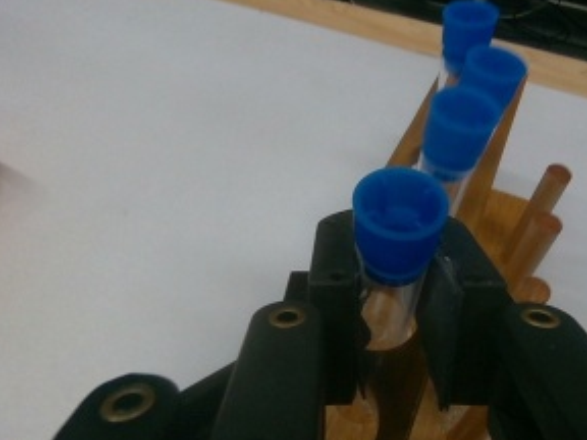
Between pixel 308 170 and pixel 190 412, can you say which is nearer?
pixel 190 412

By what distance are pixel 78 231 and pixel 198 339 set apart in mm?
99

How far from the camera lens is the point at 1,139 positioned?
309mm

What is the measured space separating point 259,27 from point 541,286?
349mm

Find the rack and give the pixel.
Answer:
(514, 227)

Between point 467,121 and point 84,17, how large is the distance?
42.6 cm

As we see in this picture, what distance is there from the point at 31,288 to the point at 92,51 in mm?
229

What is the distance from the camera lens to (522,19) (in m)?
1.667

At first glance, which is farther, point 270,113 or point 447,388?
point 270,113

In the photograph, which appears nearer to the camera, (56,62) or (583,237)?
(583,237)

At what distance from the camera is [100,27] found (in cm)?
40.7

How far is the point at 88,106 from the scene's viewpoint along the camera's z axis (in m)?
0.329

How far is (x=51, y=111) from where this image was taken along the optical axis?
1.073ft

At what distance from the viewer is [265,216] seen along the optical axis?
249 mm

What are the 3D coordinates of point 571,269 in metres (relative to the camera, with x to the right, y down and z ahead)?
(0.142, 0.026, 0.211)

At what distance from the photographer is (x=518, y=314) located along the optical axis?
0.067m

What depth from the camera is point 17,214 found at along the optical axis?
0.262 m

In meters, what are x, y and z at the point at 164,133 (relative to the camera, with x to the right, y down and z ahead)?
(-0.084, -0.057, 0.303)
